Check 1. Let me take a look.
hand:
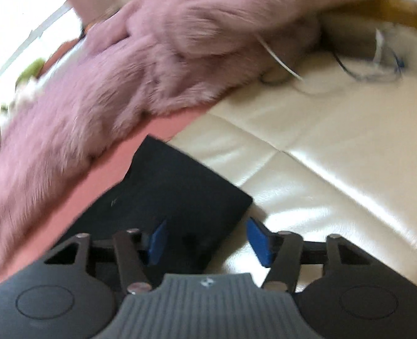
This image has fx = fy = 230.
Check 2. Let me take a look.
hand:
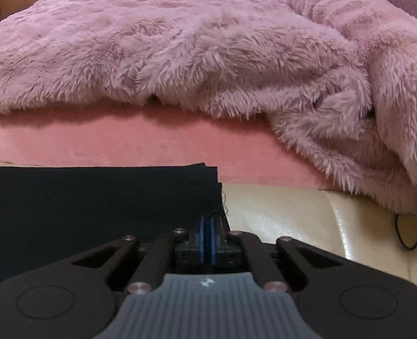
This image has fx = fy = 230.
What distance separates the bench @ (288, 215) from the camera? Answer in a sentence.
From the lens, the bench @ (288, 215) is about 0.199m away.
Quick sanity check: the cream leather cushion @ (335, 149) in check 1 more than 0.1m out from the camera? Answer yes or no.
yes
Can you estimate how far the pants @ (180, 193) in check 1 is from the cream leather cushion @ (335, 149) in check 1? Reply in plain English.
Straight-line distance, the cream leather cushion @ (335, 149) in check 1 to the pants @ (180, 193) in check 1: 0.149m.
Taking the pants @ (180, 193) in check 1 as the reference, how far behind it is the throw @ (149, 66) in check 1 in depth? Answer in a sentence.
From the viewpoint, the throw @ (149, 66) in check 1 is farther than the pants @ (180, 193) in check 1 by approximately 0.137m.
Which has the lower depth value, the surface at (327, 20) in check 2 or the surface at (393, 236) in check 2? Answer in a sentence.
Of the surface at (393, 236) in check 2 and the surface at (327, 20) in check 2, the one nearer the lens is the surface at (393, 236) in check 2.
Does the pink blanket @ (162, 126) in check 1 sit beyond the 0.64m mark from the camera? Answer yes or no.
no
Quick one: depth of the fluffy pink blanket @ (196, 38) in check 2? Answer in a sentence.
Relative to the camera, the fluffy pink blanket @ (196, 38) in check 2 sits at a depth of 0.200m.
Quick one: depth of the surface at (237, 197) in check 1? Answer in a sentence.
The camera's distance to the surface at (237, 197) in check 1 comes out to 0.170m.
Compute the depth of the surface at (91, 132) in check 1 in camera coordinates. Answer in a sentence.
Along the camera's viewing axis, the surface at (91, 132) in check 1 is 0.333m out.
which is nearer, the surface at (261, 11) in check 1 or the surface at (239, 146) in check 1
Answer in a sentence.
From the camera's viewpoint, the closer of the surface at (261, 11) in check 1 and the surface at (239, 146) in check 1 is the surface at (261, 11) in check 1.
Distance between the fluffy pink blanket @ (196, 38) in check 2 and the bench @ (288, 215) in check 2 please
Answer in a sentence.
A straight line from the fluffy pink blanket @ (196, 38) in check 2 to the bench @ (288, 215) in check 2 would be 0.188m long.
